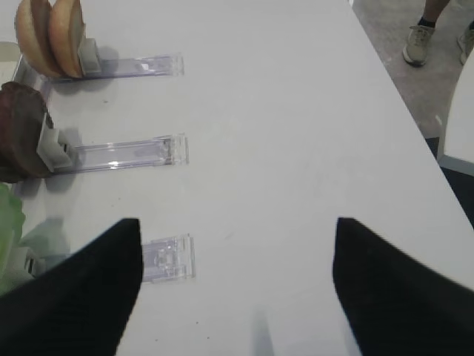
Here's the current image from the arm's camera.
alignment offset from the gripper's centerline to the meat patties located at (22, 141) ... 171 millimetres to the left, 20 millimetres down
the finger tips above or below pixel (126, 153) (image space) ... below
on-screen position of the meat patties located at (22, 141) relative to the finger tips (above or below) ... above
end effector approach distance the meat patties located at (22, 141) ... 175 millimetres
